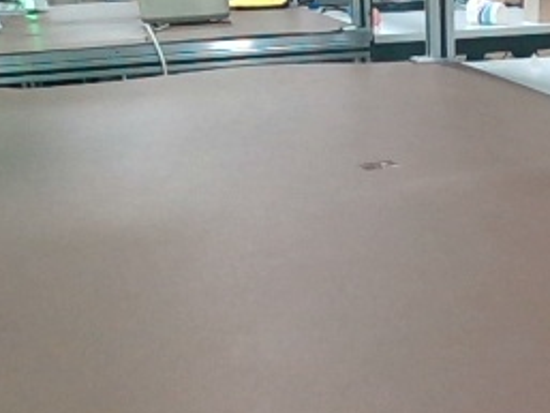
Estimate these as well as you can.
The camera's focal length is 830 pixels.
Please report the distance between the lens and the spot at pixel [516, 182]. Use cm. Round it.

64 centimetres

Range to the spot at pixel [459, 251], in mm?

502 millimetres

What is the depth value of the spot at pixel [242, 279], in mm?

487 millimetres

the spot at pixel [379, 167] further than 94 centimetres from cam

no

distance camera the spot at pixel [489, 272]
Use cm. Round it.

46 centimetres

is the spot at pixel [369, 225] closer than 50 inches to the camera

yes

